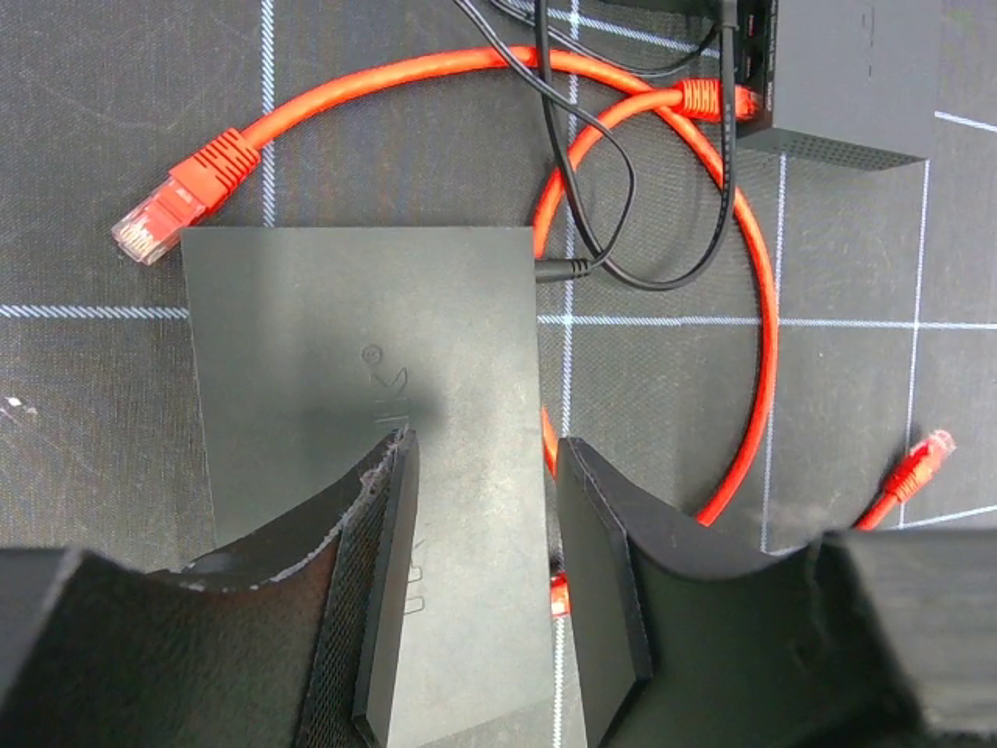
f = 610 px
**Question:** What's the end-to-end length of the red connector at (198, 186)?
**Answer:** roughly 43 millimetres

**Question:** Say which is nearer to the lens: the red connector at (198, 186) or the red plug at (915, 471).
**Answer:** the red connector

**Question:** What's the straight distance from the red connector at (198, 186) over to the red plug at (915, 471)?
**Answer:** roughly 342 millimetres

